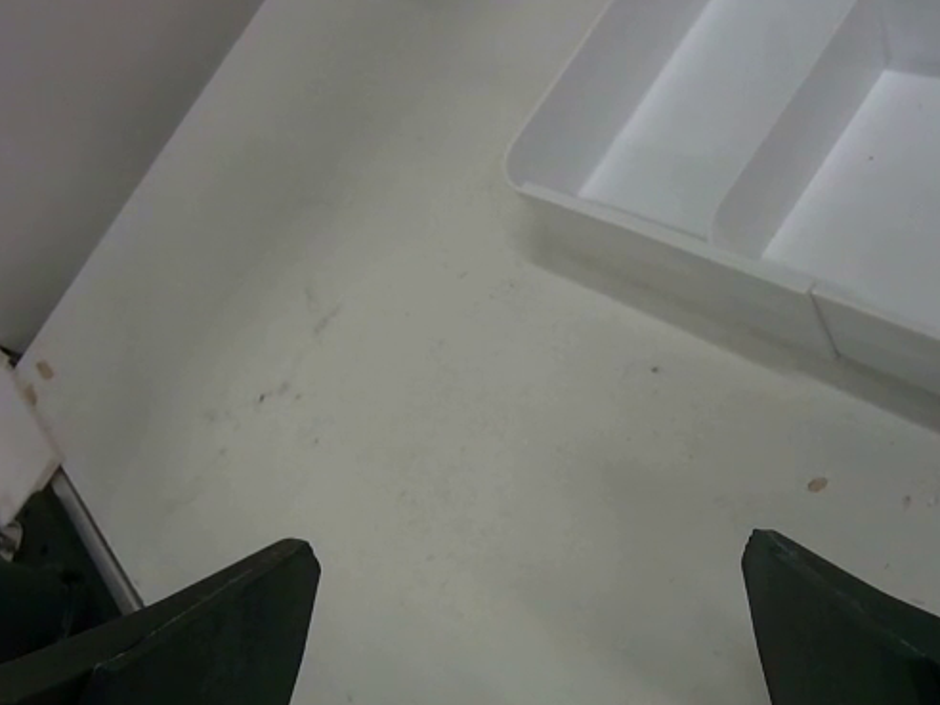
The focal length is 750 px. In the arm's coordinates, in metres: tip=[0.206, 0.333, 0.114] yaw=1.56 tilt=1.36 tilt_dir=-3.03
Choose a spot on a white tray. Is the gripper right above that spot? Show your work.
White tray: pixel (900, 180)
Where the gripper would land: (695, 638)
Error right in the picture: about 0.085 m
Error up in the picture: about 0.131 m
Picture right, in the arm's axes = (cos(yaw), sin(yaw)) = (cos(1.56), sin(1.56)) = (0.011, 1.000)
Picture up, in the arm's axes = (-sin(yaw), cos(yaw)) = (-1.000, 0.011)
Move = error right * picture right + error up * picture up = 0.085 * (0.011, 1.000) + 0.131 * (-1.000, 0.011) = (-0.130, 0.086) m
New position = tip + move = (0.206, 0.333) + (-0.130, 0.086) = (0.076, 0.419) m
Length of the move = sqrt((-0.130)^2 + 0.086^2) = 0.156 m
Lined up (within 0.02 m)? 0.156 >= 0.02, so no
